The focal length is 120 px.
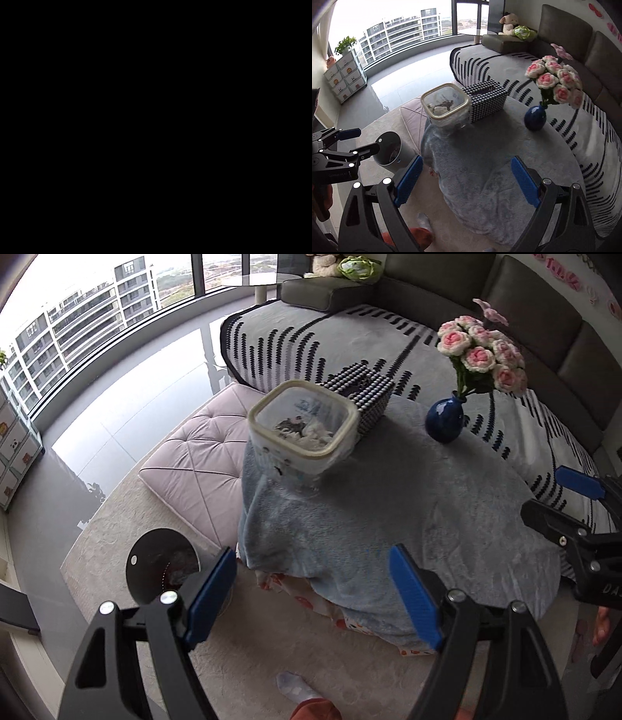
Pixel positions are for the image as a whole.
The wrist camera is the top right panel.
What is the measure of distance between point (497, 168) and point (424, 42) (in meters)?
2.77

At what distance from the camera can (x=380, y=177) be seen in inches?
27.52

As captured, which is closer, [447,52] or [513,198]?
[513,198]

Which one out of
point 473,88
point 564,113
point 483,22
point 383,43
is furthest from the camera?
point 483,22

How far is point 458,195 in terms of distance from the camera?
0.34 m

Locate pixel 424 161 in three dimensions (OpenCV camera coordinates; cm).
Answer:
(-23.1, 20.0, 59.5)

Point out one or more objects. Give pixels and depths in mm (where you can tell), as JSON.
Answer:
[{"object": "grey round bin", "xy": [389, 153], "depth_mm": 741}, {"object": "grey sofa", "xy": [564, 39]}, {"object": "beaded tissue box", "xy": [486, 98], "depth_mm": 447}, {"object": "clear plastic tub", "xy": [445, 104]}]

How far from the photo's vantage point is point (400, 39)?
174.5 cm

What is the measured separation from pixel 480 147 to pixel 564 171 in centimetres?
40.2

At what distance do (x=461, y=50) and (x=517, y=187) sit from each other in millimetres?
1135

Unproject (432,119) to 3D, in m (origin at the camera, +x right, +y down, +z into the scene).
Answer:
(-0.109, -0.016, 0.367)

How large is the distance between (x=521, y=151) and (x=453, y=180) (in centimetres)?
28.4

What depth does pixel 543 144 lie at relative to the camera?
1.456 feet

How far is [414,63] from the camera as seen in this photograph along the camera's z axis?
176.6 centimetres

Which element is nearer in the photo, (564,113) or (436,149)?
(436,149)

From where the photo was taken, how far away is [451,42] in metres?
2.32

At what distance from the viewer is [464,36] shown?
2.39 meters

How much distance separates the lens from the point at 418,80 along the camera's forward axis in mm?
1430
